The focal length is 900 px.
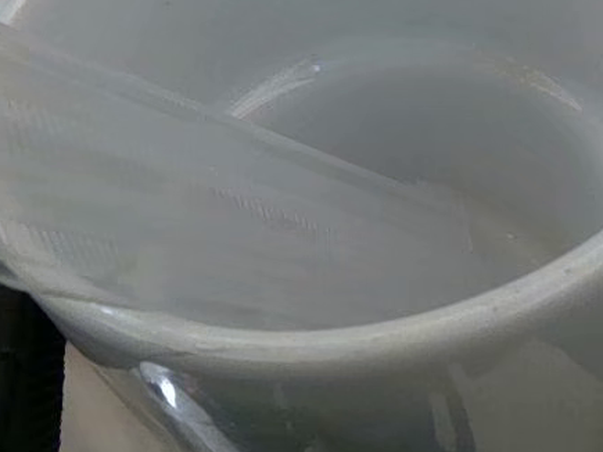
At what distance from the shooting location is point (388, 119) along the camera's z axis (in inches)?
5.49

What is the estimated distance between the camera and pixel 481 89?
134 millimetres

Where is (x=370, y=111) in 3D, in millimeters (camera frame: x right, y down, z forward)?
(11, -18, 139)

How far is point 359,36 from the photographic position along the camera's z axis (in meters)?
0.14

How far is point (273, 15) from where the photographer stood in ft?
0.43

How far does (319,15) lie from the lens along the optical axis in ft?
0.44

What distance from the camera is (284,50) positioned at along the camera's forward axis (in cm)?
13.6

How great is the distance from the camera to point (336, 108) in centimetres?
14.0

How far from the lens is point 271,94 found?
138mm

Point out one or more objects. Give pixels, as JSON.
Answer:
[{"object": "cup", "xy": [379, 419]}]
